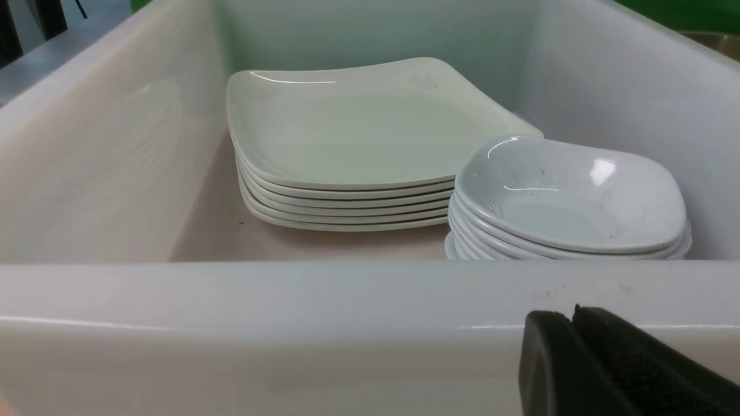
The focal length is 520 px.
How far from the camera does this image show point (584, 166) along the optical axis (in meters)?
0.335

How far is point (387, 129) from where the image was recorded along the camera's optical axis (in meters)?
0.469

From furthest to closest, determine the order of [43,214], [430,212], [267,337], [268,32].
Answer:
[268,32], [430,212], [43,214], [267,337]

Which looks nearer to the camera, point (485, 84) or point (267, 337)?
point (267, 337)

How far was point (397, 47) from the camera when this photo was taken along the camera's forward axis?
0.571 metres

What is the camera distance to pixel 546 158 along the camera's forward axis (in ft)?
1.126

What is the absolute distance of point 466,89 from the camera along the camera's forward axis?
507 mm

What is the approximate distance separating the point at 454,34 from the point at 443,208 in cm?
27.0

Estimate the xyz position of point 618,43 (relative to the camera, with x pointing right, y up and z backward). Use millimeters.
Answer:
(187, 130, -399)

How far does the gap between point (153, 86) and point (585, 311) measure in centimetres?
32.2

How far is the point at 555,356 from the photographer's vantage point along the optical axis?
0.316 ft

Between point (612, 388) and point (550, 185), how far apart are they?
265 mm

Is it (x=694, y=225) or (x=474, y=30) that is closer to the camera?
(x=694, y=225)

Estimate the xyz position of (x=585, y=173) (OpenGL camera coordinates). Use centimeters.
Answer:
(13.6, 2.6, -33.3)

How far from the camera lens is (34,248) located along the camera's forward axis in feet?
0.746

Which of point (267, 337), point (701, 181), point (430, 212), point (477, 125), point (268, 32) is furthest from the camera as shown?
point (268, 32)

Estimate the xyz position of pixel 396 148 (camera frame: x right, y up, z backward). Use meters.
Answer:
(0.020, 0.055, -0.437)

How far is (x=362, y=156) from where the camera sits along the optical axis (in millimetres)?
425

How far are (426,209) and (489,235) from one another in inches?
4.03

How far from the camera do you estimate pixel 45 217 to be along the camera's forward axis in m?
0.234

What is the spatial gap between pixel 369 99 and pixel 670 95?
0.892 feet

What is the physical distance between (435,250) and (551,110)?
21.6 centimetres

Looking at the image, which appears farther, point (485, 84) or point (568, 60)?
point (485, 84)
